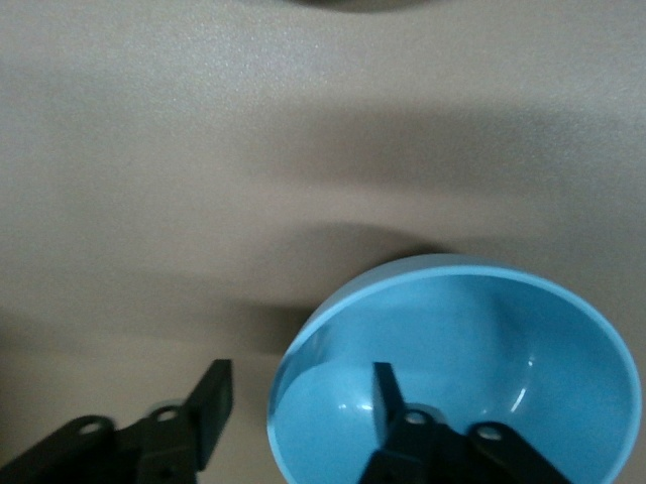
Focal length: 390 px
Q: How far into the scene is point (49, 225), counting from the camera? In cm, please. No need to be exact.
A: 19 centimetres
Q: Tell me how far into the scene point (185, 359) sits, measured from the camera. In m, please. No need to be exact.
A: 0.21 metres
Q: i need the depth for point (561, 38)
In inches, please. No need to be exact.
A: 6 inches
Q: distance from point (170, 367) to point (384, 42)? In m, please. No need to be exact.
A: 0.19 metres
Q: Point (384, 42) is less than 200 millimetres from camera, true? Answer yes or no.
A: yes
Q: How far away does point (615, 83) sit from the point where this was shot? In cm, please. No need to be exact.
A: 15 centimetres
